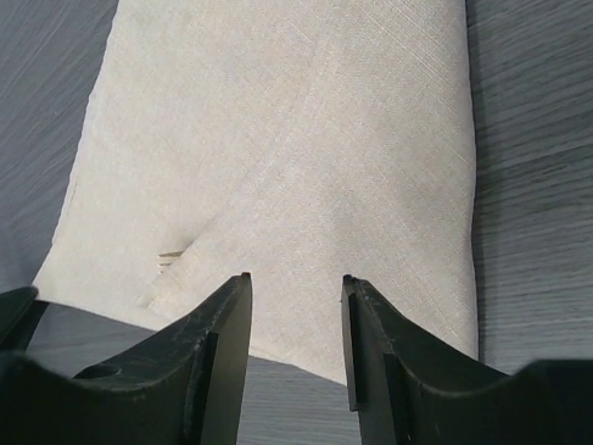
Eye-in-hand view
3D distance between pixel (10,199) and pixel (334,34) (inches): 18
depth to pixel (229,190) (inches): 11
further back: pixel (10,199) or pixel (334,34): pixel (10,199)
larger camera distance pixel (309,394) or pixel (87,3): pixel (87,3)
3D distance between pixel (87,3) and pixel (309,394) (inches): 12
pixel (203,132) distance to camera (inches): 11
range to pixel (192,302) (inches): 12
d(pixel (192,302), pixel (229,190)) (inches): 3
